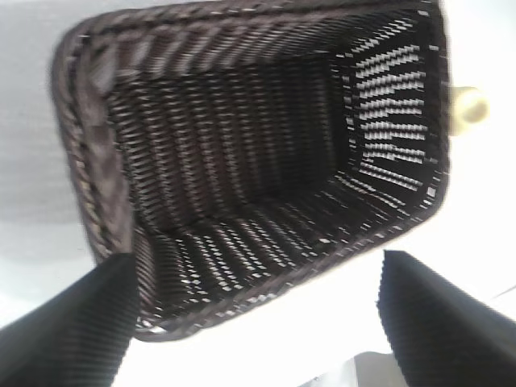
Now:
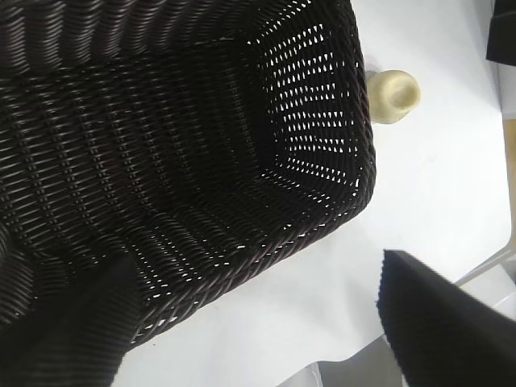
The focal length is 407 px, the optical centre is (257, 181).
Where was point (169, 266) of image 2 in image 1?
[269, 249]
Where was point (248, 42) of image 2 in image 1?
[338, 56]
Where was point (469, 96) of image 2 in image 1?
out of view
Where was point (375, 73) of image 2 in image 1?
hidden
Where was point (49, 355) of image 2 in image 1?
on the gripper
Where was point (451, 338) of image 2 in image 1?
on the gripper
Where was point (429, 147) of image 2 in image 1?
[494, 160]
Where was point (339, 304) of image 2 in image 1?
hidden
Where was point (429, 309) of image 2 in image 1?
on the gripper
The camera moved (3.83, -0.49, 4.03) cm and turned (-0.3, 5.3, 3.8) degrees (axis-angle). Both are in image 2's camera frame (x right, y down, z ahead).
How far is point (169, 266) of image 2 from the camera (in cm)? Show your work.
Same point in image 1: (269, 249)
Lens distortion: small
Corrected for the turn = (269, 249) rotated by (0.3, -5.3, -3.8) degrees = (236, 247)
Disparity in x = 236 − 169 = 67 px
Pixels from centre = 236 − 257 = -21 px
Depth = (focal length × move right − pixels from centre × move ahead) / disparity = (407 × 3.83 − (-21) × 4.03) / 67 = (1558.81 − (-84.63)) / 67 = 1643.44 / 67 = 24.5 cm
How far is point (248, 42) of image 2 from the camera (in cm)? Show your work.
Same point in image 1: (338, 56)
Lens distortion: small
Corrected for the turn = (338, 56) rotated by (0.3, -5.3, -3.8) degrees = (291, 52)
Disparity in x = 291 − 248 = 43 px
Pixels from centre = 291 − 257 = 34 px
Depth = (focal length × move right − pixels from centre × move ahead) / disparity = (407 × 3.83 − 34 × 4.03) / 43 = (1558.81 − 137.02) / 43 = 1421.79 / 43 = 33.1 cm
